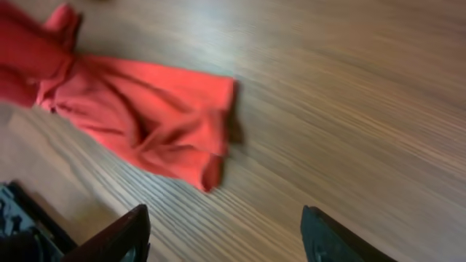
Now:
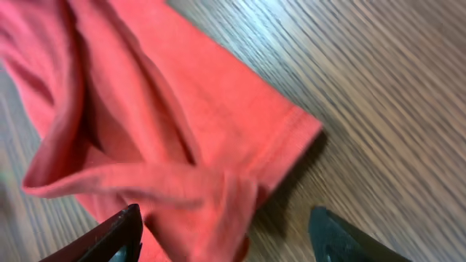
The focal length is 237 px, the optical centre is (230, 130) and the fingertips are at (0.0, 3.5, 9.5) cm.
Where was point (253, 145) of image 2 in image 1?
[213, 99]
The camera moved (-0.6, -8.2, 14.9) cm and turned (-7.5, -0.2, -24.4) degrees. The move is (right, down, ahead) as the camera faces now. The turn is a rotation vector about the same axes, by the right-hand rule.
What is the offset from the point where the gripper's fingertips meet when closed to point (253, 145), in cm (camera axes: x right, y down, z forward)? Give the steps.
In image 1: (213, 99)
Lens distortion: small
With the camera's turn undone = (213, 99) rotated by (7.5, 0.2, 24.4) degrees = (235, 63)
Parallax in y = 63 - 145 = -82 px
Pixels from centre = 63 - 130 = -67 px
Depth = (focal length · move down - pixels from centre · move ahead) / parallax = (237 · (-8.2) - (-67) · 14.9) / (-82) = (-1943.4 - (-998.3)) / (-82) = -945.1 / (-82) = 11.5 cm
Right of the camera = (x - centre x) · depth / focal length = (253 - 230) · 11.5 / 237 = 1.1 cm
Down from the camera = (y - centre y) · depth / focal length = (145 - 130) · 11.5 / 237 = 0.7 cm
From the fingertips = (right, down, depth) - fingertips = (1.1, 0.7, 11.5) - (0.0, 3.5, 9.5) = (1.1, -2.8, 2.0) cm
Between the fingers? no
